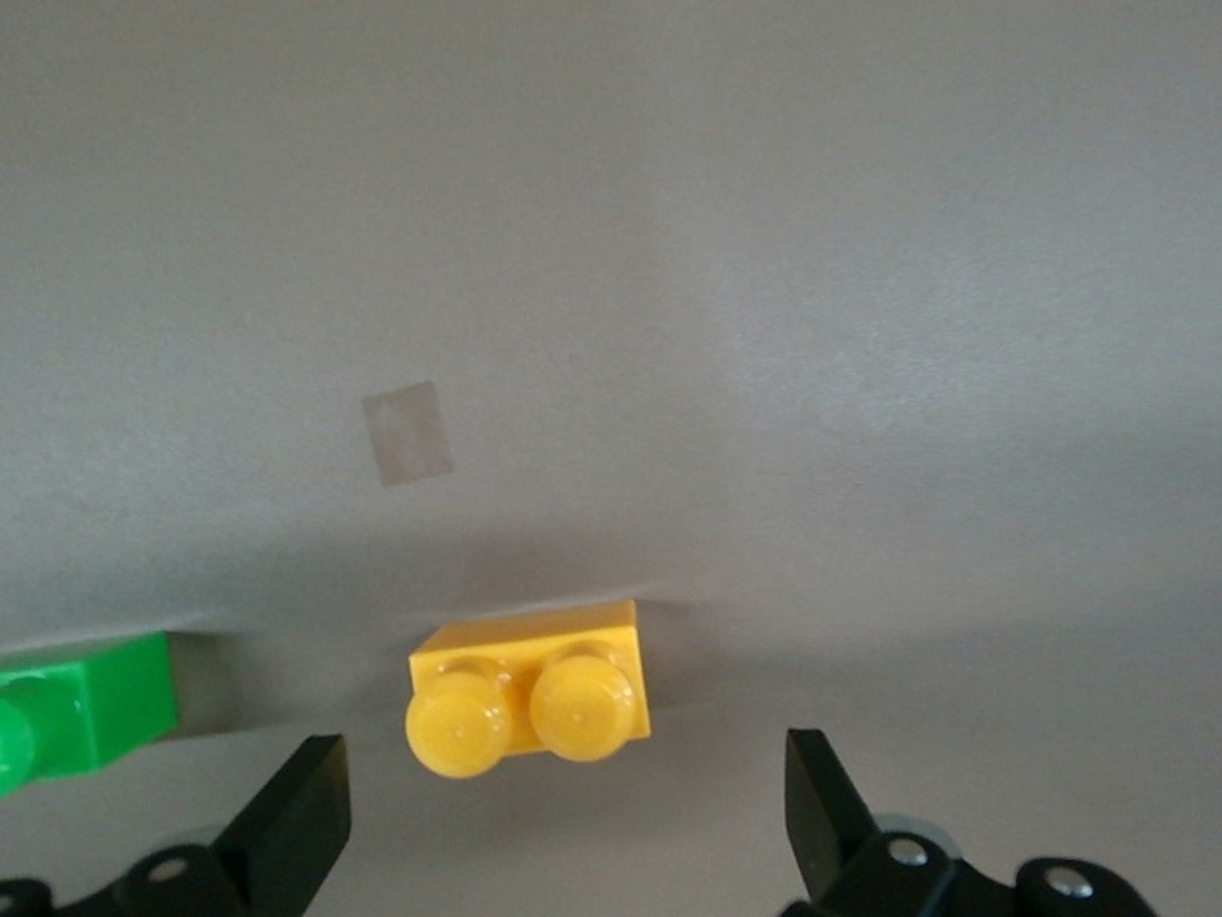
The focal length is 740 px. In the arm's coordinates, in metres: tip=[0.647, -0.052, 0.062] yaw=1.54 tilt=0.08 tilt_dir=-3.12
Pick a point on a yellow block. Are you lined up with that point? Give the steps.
Yellow block: pixel (533, 692)
Spot straight below the gripper: (575, 718)
Offset right in the image ≈ -0.010 m
Offset up in the image ≈ 0.006 m
Image right, in the arm's axes = (cos(yaw), sin(yaw)) = (cos(1.54), sin(1.54)) = (0.031, 1.000)
Image up, in the arm's axes = (-sin(yaw), cos(yaw)) = (-1.000, 0.031)
Move = offset right · image right + offset up · image up = -0.010 · (0.031, 1.000) + 0.006 · (-1.000, 0.031) = (-0.006, -0.010) m
New position = tip + move = (0.647, -0.052) + (-0.006, -0.010) = (0.641, -0.062) m
Length of the move = √((-0.006)² + (-0.010)²) = 0.012 m
Lined up (within 0.02 m)? 0.012 < 0.02, so yes
